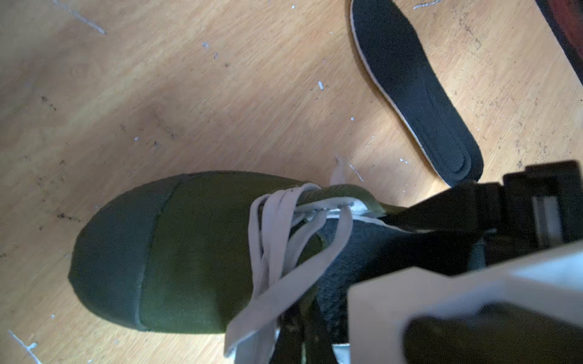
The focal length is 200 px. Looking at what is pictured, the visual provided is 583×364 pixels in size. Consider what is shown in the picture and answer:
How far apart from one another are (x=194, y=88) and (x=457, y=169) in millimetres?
297

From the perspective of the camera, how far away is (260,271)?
0.332ft

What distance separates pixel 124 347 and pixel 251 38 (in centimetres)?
25.5

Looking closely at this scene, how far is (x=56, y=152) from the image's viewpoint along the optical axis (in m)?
0.143

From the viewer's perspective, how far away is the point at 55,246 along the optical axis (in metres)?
0.141

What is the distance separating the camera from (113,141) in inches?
6.01

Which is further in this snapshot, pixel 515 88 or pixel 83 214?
pixel 515 88

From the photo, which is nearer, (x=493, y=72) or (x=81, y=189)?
(x=81, y=189)

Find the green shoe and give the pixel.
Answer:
(189, 252)

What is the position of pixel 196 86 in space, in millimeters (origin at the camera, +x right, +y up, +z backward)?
(-84, 76, -170)

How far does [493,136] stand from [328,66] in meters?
0.250

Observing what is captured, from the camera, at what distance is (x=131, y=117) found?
0.513 ft

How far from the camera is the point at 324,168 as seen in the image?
0.662ft

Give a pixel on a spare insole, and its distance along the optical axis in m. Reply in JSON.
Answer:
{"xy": [410, 88], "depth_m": 0.232}

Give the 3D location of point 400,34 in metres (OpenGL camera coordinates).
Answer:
(0.116, 0.156, -0.228)

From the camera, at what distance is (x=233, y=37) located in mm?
180

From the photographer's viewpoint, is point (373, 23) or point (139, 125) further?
point (373, 23)

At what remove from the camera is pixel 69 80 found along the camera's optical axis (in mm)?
146

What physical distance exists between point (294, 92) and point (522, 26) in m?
0.377
